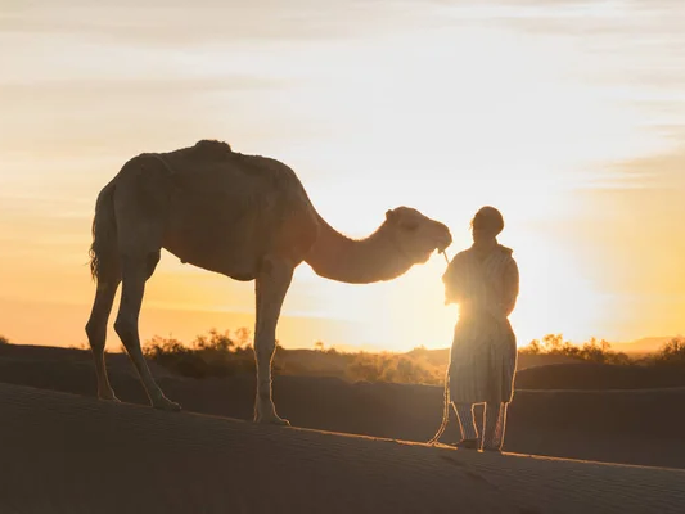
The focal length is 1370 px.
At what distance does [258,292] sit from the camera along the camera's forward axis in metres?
15.4

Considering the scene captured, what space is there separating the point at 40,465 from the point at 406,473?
3329 millimetres

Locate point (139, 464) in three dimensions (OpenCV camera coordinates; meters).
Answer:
(-1.77, 1.81, 12.02)

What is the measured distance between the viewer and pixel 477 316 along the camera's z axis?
1484 cm

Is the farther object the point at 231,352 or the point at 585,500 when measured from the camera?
the point at 231,352

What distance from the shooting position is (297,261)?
15799 mm

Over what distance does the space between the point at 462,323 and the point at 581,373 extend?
2141 centimetres

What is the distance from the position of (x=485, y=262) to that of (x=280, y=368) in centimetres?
2490

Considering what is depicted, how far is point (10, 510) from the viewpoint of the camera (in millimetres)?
10579

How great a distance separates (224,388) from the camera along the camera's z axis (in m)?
30.6

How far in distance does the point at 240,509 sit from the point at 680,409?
61.5ft

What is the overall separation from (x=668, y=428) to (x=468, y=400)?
14.1 meters

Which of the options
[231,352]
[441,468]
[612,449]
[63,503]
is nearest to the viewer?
[63,503]

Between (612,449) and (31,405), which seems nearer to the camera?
(31,405)

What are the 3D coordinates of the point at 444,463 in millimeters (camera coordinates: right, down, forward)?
(980, 1990, 13262)

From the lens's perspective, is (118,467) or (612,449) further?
(612,449)

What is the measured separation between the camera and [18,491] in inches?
434

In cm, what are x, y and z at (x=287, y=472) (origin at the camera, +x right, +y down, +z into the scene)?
(-49, 192, 1225)

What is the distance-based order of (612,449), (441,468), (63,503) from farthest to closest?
(612,449) > (441,468) > (63,503)

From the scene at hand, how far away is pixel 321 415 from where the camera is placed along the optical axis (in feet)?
95.1

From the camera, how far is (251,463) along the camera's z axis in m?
12.4

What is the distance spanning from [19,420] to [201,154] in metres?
3.93

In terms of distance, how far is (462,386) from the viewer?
1475cm
